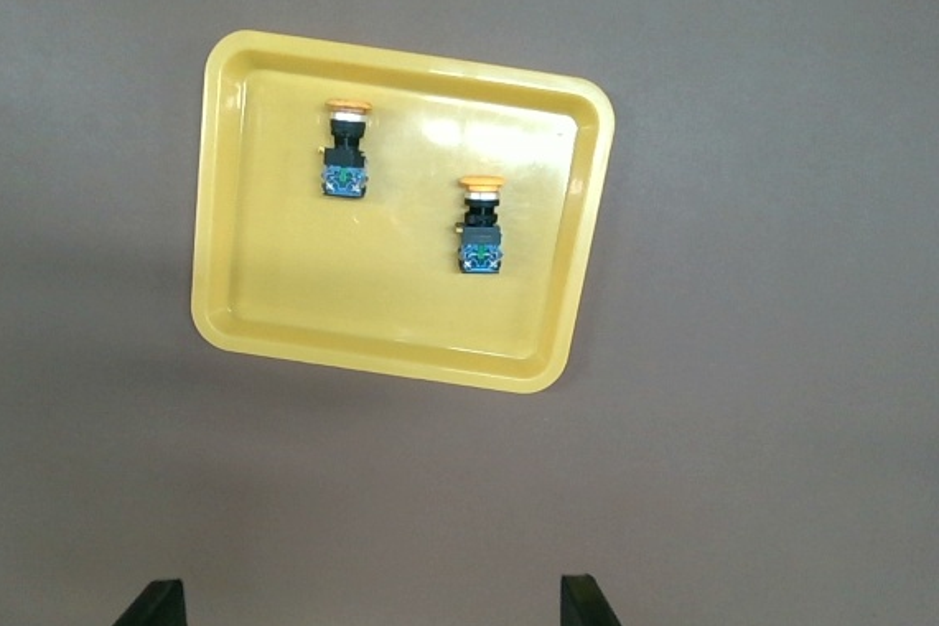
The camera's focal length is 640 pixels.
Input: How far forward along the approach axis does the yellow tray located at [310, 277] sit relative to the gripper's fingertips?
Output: 423mm
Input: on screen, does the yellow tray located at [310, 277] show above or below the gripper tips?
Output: above
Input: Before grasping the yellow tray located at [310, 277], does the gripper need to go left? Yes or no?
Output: yes
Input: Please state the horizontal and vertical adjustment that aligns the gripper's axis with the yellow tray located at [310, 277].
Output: 80mm left, 81mm up
